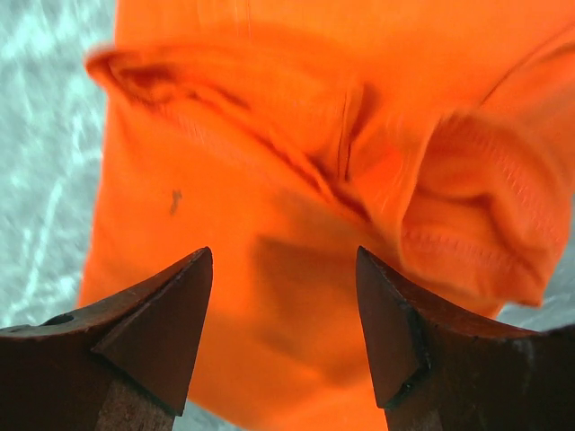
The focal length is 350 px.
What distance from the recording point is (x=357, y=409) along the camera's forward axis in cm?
18.2

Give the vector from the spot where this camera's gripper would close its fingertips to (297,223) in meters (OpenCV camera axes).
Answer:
(0.007, -0.014, 0.019)

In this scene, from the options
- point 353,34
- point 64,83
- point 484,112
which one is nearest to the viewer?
point 484,112

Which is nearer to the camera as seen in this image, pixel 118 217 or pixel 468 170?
pixel 468 170

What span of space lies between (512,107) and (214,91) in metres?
0.124

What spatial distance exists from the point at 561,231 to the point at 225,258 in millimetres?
150

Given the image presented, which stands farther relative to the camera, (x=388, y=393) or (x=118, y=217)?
(x=118, y=217)

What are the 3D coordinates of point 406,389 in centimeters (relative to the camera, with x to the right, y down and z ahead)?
(2.6, 4.0, 8.0)

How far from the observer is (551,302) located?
162 millimetres

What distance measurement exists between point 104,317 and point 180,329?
36mm

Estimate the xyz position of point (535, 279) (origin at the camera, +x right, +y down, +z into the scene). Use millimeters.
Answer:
(95, 26, 138)

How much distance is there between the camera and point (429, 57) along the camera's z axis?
134 millimetres

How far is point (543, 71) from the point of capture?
12.3cm

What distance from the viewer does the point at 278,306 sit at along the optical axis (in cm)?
18.5

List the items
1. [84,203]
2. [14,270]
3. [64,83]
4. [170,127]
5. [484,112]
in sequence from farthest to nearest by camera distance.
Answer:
[14,270] > [84,203] > [64,83] > [170,127] > [484,112]

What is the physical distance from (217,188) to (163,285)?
0.283ft

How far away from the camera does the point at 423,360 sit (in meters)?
0.070

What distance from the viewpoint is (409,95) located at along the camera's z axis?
137 millimetres

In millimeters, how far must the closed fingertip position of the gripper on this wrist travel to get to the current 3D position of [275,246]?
28

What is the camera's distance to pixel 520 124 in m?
0.126

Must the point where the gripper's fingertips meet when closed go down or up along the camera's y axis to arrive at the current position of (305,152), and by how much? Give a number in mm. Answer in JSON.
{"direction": "up", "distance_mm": 45}

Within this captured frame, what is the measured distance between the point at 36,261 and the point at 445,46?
284mm

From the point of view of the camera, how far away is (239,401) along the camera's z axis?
0.200m

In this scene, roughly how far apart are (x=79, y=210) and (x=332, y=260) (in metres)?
0.166

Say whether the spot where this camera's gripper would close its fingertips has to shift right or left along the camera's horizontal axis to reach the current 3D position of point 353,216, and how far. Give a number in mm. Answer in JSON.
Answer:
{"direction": "right", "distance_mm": 31}

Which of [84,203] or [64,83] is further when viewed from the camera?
[84,203]

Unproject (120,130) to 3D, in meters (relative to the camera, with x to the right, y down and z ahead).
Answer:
(-0.093, -0.044, 0.188)
